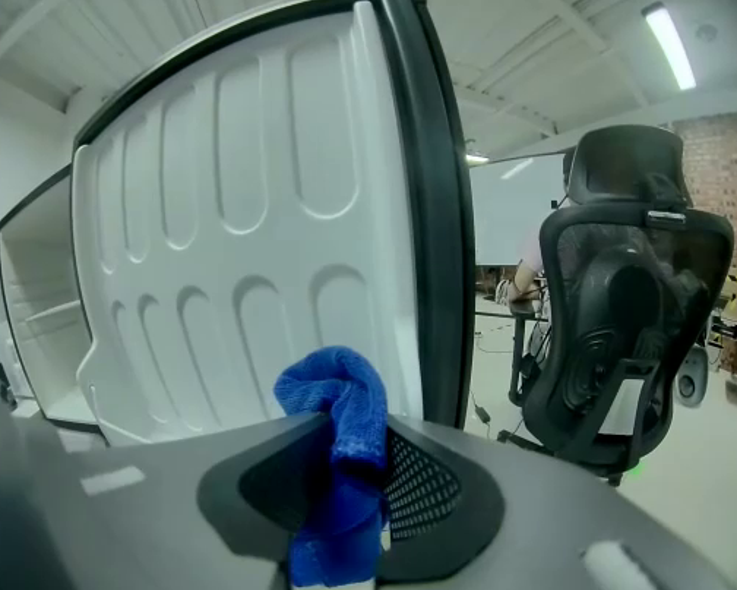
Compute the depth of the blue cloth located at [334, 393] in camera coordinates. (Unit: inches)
4.0 inches

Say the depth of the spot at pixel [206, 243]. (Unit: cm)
13.8 centimetres

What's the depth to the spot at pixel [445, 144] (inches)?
4.3 inches

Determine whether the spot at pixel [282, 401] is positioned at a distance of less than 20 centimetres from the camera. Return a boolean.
True

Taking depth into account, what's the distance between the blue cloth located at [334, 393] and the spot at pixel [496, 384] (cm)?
204.5 centimetres

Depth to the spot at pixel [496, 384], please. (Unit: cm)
166.5 centimetres

